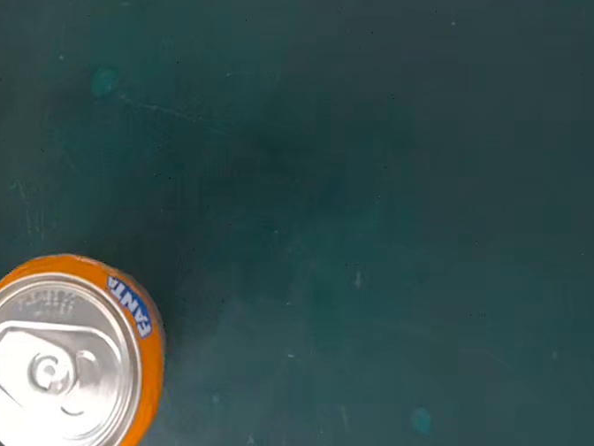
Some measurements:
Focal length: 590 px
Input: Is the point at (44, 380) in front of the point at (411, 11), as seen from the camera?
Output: yep
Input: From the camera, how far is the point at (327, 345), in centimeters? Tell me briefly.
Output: About 30.5 cm from the camera.
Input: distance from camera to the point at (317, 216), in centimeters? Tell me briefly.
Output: Depth: 31.2 cm.
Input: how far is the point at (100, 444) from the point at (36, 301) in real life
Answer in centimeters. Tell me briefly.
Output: Approximately 4.3 cm.
